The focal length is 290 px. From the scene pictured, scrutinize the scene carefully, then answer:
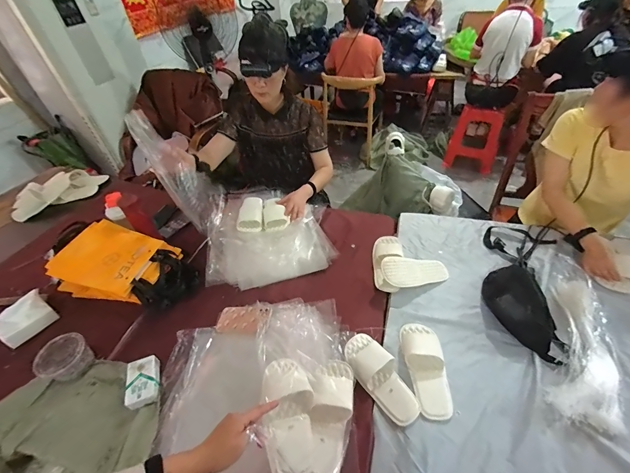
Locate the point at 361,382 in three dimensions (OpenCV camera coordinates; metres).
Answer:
(0.112, 0.351, 0.703)

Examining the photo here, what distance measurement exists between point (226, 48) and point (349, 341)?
8.505 feet

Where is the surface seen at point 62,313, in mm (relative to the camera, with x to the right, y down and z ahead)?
(-845, 259, 1001)

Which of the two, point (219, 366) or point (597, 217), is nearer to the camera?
point (219, 366)

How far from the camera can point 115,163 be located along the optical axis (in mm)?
1908

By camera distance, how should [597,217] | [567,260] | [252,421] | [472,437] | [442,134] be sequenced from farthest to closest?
[442,134]
[597,217]
[567,260]
[472,437]
[252,421]

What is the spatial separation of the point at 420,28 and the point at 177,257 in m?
2.314

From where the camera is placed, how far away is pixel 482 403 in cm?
66.5

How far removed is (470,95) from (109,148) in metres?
2.404

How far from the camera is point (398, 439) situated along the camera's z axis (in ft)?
2.089

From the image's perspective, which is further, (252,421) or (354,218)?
(354,218)

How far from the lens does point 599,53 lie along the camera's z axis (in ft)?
2.517

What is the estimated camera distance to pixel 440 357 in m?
0.720

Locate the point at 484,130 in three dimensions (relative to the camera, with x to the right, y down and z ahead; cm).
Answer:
(124.1, -76.8, 213.4)

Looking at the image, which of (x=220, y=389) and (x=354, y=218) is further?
(x=354, y=218)

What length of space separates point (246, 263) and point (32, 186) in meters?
1.129

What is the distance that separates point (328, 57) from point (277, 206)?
64.48 inches

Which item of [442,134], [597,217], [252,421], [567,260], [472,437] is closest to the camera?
[252,421]

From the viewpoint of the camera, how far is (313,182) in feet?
4.118

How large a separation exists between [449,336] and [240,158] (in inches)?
41.68

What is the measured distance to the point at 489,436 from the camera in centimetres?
61.5

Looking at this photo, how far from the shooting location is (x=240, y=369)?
75.4 centimetres

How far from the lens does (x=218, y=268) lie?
961mm
